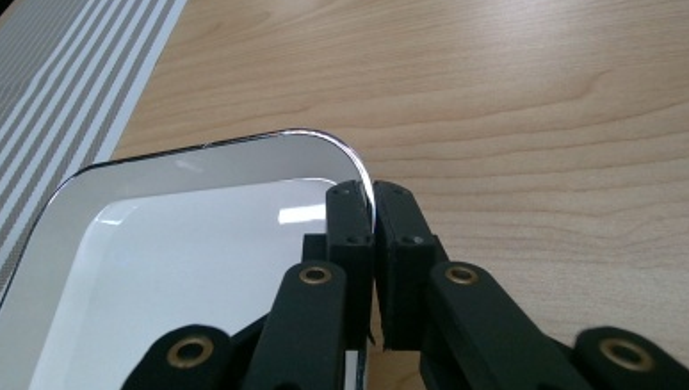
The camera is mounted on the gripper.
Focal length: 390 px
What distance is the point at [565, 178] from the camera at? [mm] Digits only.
145

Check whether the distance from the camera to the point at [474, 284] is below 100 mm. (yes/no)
Yes.

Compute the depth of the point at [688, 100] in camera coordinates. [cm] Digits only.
14.5

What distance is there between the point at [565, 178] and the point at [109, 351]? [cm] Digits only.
19.8

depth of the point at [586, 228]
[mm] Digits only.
135

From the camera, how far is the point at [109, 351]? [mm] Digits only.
163

